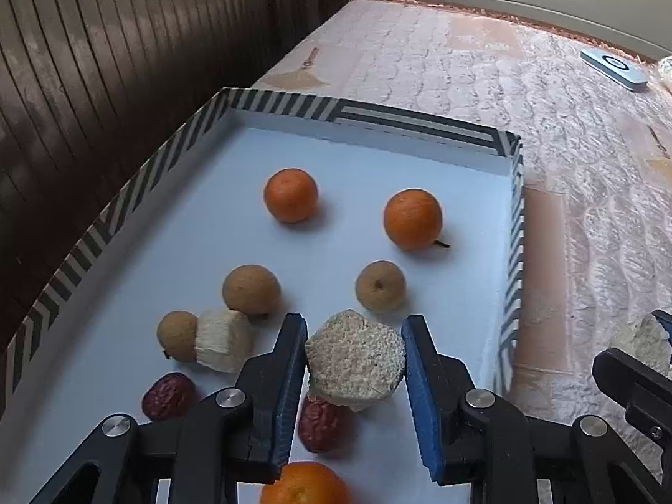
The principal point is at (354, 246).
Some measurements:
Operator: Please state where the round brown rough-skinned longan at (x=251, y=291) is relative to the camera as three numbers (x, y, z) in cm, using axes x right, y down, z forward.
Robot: (-4.6, 2.5, 17.1)
